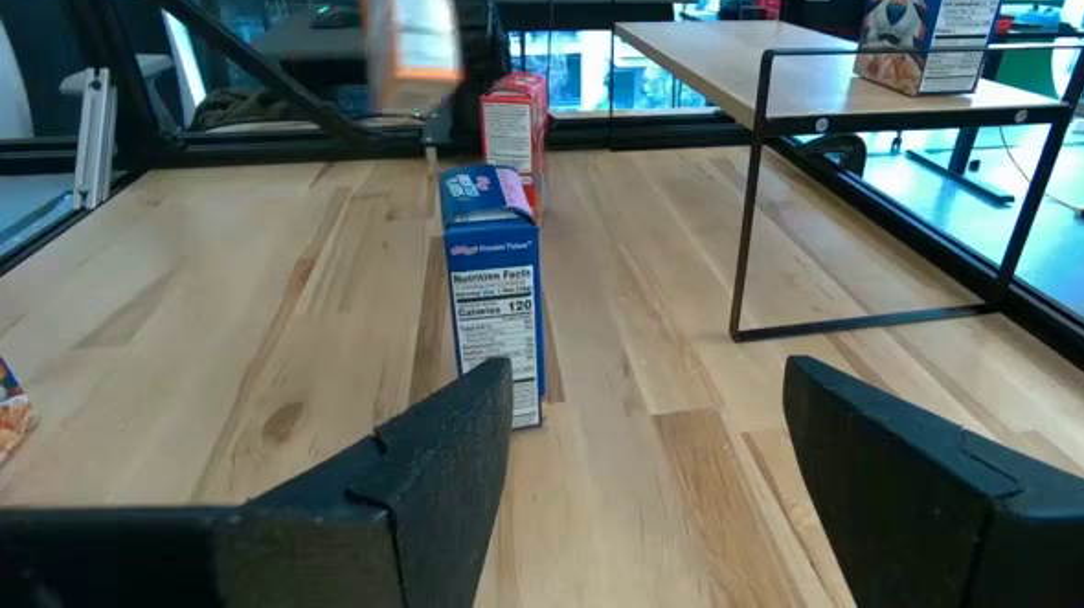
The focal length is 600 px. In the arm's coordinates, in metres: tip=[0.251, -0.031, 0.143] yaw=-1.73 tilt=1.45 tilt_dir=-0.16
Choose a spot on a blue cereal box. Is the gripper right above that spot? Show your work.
Blue cereal box: pixel (487, 219)
Where the gripper would land: below the picture
Offset right in the picture: about -0.060 m
Offset up in the picture: about 0.151 m
Picture right, in the arm's axes = (cos(yaw), sin(yaw)) = (cos(-1.73), sin(-1.73)) = (-0.159, -0.987)
Picture up, in the arm's axes = (-sin(yaw), cos(yaw)) = (0.987, -0.159)
Move = offset right * picture right + offset up * picture up = -0.060 * (-0.159, -0.987) + 0.151 * (0.987, -0.159) = (0.159, 0.035) m
New position = tip + move = (0.251, -0.031) + (0.159, 0.035) = (0.410, 0.004) m
Length of the move = sqrt(0.159^2 + 0.035^2) = 0.163 m
Lined up (within 0.02 m)? 0.163 >= 0.02, so no
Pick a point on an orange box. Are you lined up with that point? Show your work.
Orange box: pixel (511, 101)
Where the gripper would land: below the picture
Offset right in the picture: about -0.082 m
Offset up in the picture: about 0.383 m
Picture right, in the arm's axes = (cos(yaw), sin(yaw)) = (cos(-1.73), sin(-1.73)) = (-0.159, -0.987)
Picture up, in the arm's axes = (-sin(yaw), cos(yaw)) = (0.987, -0.159)
Move = offset right * picture right + offset up * picture up = -0.082 * (-0.159, -0.987) + 0.383 * (0.987, -0.159) = (0.391, 0.020) m
New position = tip + move = (0.251, -0.031) + (0.391, 0.020) = (0.642, -0.011) m
Length of the move = sqrt(0.391^2 + 0.020^2) = 0.392 m
Lined up (within 0.02 m)? 0.392 >= 0.02, so no
